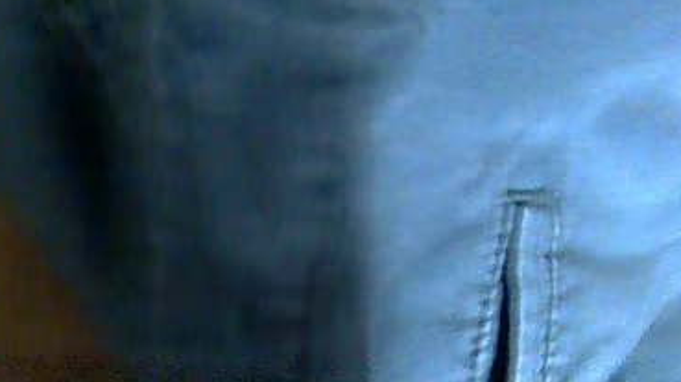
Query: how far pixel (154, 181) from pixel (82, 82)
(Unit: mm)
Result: Approximately 17 mm.
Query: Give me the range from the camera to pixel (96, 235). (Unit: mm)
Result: Approximately 80 mm.
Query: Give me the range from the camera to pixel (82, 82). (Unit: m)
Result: Approximately 0.081 m.
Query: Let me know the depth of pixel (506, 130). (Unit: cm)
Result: Approximately 14.1 cm.
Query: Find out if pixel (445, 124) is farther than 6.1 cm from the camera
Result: Yes.
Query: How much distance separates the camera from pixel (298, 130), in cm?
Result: Approximately 10.5 cm.
